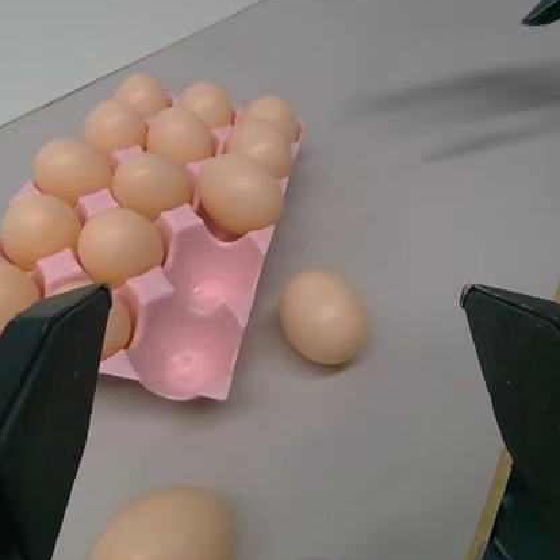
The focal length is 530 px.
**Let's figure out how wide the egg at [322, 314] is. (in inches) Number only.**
1.7

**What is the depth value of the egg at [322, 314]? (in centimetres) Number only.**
23.0

